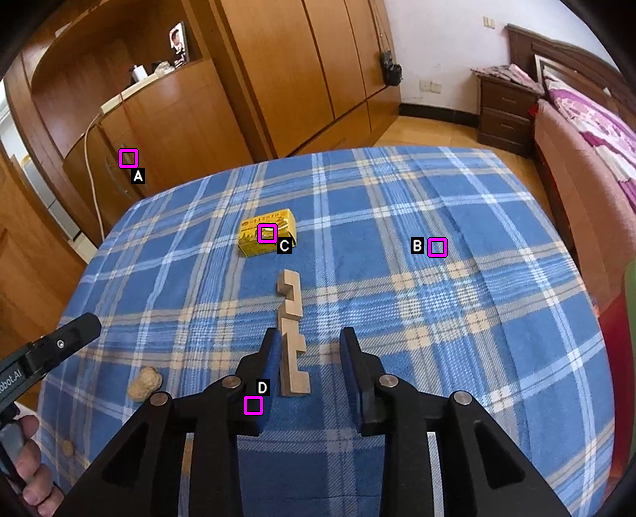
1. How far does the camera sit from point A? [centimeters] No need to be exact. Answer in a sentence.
The depth of point A is 44 centimetres.
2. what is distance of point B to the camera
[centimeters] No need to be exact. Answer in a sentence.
Measured from the camera, point B is 15 centimetres away.
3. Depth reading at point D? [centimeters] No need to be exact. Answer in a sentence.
From the lens, point D is about 7 centimetres away.
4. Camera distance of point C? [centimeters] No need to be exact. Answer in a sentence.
From the viewpoint of this photo, point C is 17 centimetres away.
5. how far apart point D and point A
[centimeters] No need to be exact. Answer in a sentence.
The real-world distance between point D and point A is approximately 67 centimetres.
